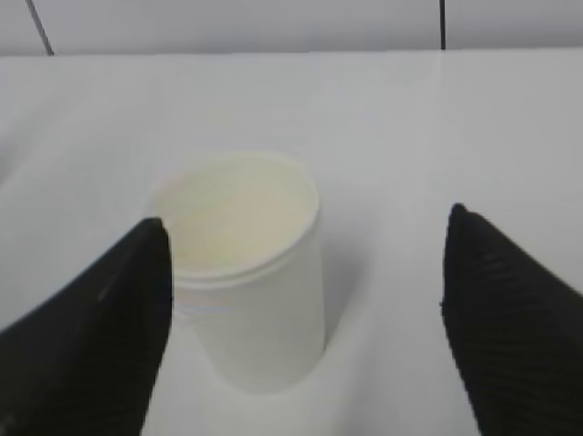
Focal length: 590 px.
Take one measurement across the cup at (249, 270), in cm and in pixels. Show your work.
True size ≈ 10.4 cm
Opposite edges: (227, 155), (273, 391)
Size in the image = sqrt((273 - 227)^2 + (391 - 155)^2) = 240 px
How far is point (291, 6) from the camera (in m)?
0.528
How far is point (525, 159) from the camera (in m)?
0.362
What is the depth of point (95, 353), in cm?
8.2
